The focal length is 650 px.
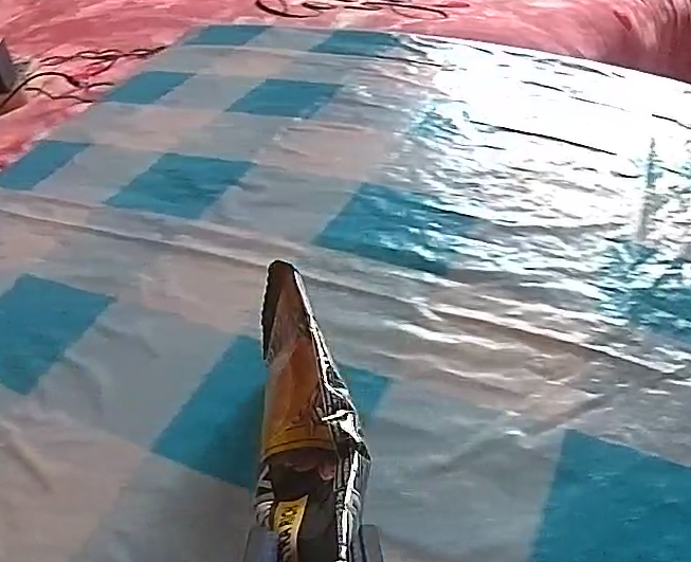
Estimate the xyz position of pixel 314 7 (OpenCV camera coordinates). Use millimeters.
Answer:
(-41, -394, 879)

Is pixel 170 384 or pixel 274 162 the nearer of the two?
pixel 170 384

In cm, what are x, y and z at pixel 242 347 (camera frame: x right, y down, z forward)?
(-3.5, 2.2, 22.1)

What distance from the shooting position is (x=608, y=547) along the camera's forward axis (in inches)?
6.07

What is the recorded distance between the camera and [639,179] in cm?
30.6

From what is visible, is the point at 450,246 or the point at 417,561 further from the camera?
the point at 450,246

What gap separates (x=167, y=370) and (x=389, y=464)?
0.083 metres

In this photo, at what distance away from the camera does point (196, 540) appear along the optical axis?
0.162m

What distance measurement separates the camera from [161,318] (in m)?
0.235

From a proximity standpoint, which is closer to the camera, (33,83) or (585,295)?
(585,295)

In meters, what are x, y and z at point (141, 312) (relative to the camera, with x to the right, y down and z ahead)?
(-0.077, 0.011, 0.238)

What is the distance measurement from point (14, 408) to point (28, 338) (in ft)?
0.119

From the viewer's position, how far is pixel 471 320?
227 mm

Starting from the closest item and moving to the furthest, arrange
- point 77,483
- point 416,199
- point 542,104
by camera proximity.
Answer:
point 77,483
point 416,199
point 542,104

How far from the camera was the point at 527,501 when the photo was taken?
0.168 metres

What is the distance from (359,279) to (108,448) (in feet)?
0.362

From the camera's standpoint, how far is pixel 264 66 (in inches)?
17.41

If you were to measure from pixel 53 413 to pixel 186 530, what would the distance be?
6.9 centimetres

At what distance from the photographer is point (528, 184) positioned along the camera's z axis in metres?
0.299

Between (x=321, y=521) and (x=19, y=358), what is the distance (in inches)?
6.21

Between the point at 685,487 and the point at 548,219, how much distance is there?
0.140m

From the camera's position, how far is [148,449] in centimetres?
18.6

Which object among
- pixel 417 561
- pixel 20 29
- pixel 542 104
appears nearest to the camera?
pixel 417 561
